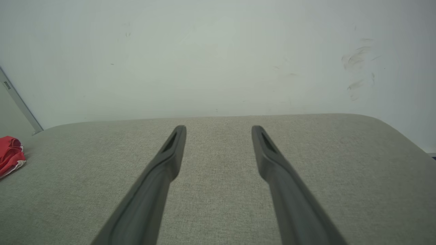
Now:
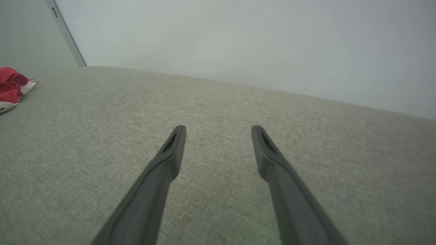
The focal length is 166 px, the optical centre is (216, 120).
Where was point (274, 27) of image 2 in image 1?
[188, 82]
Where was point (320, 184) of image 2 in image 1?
[200, 148]
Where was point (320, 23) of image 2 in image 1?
[210, 78]
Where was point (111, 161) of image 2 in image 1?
[117, 165]
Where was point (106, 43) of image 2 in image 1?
[63, 105]
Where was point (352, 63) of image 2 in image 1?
[233, 95]
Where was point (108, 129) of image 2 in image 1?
[107, 155]
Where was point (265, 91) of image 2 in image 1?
[186, 119]
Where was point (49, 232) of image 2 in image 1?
[103, 190]
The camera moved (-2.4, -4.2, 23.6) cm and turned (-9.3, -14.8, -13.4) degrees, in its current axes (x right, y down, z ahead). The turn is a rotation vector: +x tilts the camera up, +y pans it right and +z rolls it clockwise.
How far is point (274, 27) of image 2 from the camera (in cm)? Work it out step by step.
Same point in image 1: (188, 82)
Lens distortion: small
With the camera's turn undone = (188, 82) rotated by (9.3, 14.8, 13.4) degrees = (244, 52)
Disparity in x = 244 - 274 = -30 px
Pixels from centre = 244 - 216 = 28 px
Depth = (focal length * move right - pixels from centre * move ahead) / disparity = (166 * (-2.4) - 28 * 23.6) / (-30) = (-398.4 - 660.8) / (-30) = -1059.2 / (-30) = 35.3 cm
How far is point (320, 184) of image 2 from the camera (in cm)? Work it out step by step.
Same point in image 1: (200, 148)
Lens distortion: small
With the camera's turn undone = (200, 148) rotated by (9.3, 14.8, 13.4) degrees = (240, 122)
Disparity in x = 240 - 320 = -80 px
Pixels from centre = 240 - 216 = 24 px
Depth = (focal length * move right - pixels from centre * move ahead) / disparity = (166 * (-2.4) - 24 * 23.6) / (-80) = (-398.4 - 566.4) / (-80) = -964.8 / (-80) = 12.1 cm
